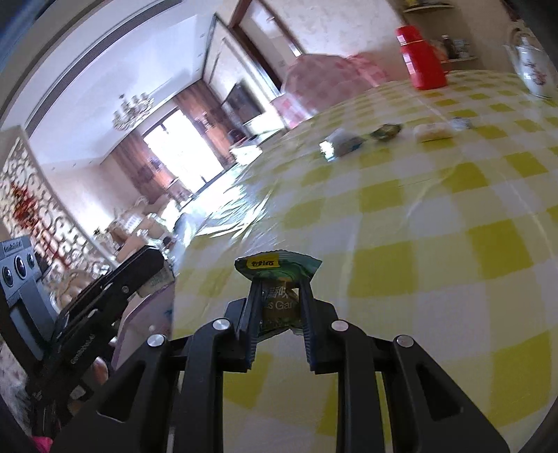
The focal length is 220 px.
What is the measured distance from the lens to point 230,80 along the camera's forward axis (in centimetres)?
303.0

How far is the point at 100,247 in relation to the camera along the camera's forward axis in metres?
1.362

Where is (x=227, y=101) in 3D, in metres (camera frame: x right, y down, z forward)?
(-1.122, -2.739, 3.820)

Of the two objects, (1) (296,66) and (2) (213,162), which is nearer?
(1) (296,66)

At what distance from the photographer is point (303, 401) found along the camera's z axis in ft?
0.395

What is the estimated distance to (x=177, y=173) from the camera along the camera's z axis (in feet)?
15.275

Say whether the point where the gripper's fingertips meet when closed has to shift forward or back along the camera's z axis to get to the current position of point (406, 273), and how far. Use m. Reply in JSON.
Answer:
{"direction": "forward", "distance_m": 0.026}

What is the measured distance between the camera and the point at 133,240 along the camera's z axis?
2422mm

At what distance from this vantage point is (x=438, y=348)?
0.097m

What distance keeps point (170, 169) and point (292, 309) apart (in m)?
5.396

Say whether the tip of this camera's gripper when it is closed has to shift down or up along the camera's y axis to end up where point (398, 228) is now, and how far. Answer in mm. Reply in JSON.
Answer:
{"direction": "up", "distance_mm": 40}

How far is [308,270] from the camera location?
4.88 inches

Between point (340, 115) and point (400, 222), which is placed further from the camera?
point (340, 115)

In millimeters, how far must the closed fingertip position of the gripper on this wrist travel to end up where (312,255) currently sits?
112

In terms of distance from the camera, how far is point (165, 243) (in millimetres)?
3216

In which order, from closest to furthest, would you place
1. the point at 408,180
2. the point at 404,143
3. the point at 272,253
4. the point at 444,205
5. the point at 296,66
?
the point at 272,253, the point at 444,205, the point at 408,180, the point at 404,143, the point at 296,66

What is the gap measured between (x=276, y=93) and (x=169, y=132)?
323.3 centimetres

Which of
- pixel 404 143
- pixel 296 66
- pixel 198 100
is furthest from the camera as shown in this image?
pixel 198 100

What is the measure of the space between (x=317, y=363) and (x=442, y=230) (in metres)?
0.173

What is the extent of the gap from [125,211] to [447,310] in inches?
196.15

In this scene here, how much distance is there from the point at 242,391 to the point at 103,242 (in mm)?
3251

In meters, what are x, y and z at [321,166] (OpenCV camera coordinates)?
(0.080, -0.128, 0.402)

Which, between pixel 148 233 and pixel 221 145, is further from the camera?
pixel 221 145

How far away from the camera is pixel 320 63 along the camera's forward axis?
105.3cm

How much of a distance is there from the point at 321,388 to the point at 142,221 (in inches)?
146.31

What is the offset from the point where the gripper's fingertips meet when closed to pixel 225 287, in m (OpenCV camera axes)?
(-0.075, 0.039, 0.148)

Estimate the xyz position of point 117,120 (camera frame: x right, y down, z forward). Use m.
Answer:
(-2.797, -1.913, 2.511)
